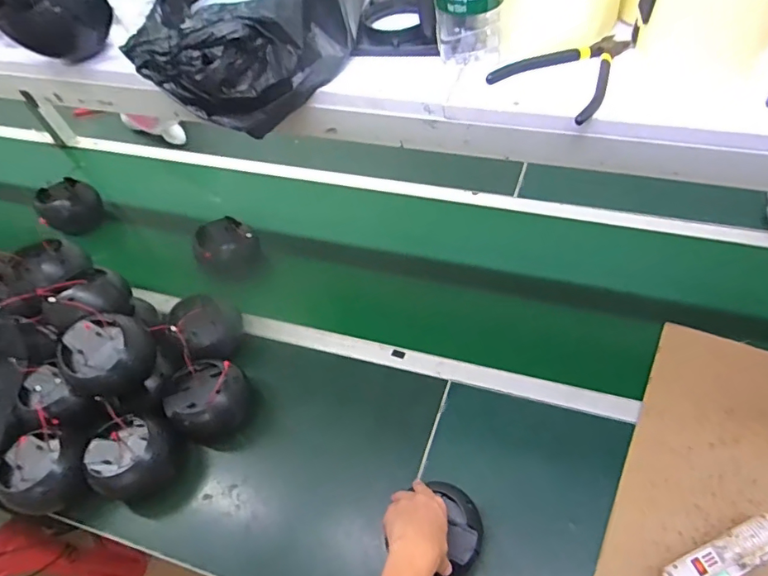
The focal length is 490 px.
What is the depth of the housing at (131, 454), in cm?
78.5
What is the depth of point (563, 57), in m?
0.470
